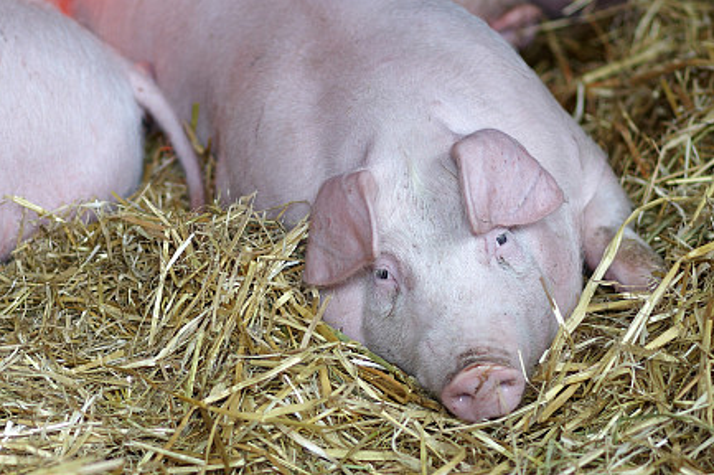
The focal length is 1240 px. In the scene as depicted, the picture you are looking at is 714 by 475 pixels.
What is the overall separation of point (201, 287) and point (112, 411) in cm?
29

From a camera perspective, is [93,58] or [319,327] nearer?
[319,327]

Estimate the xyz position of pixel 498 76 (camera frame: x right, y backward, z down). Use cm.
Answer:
(27, -237, -31)

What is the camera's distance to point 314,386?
6.94 ft

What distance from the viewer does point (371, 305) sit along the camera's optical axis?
2.19 m

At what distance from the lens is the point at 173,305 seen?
7.36 feet

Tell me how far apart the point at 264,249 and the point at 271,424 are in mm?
383

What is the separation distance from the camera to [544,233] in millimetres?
2223

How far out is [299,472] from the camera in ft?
6.42

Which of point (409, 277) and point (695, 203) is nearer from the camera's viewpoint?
point (409, 277)

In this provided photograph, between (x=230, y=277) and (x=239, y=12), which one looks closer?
(x=230, y=277)

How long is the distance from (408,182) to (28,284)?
77cm

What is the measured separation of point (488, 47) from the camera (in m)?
2.45

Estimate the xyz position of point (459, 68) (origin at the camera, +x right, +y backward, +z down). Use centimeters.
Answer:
(19, -235, -32)

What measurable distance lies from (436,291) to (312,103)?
51cm

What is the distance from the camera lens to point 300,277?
89.9 inches

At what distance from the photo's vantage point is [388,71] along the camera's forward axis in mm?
2330

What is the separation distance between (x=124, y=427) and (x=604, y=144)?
1397 millimetres

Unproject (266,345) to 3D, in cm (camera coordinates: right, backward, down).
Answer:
(-16, -215, 19)

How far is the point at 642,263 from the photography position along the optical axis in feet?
7.75

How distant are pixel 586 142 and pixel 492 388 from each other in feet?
2.22
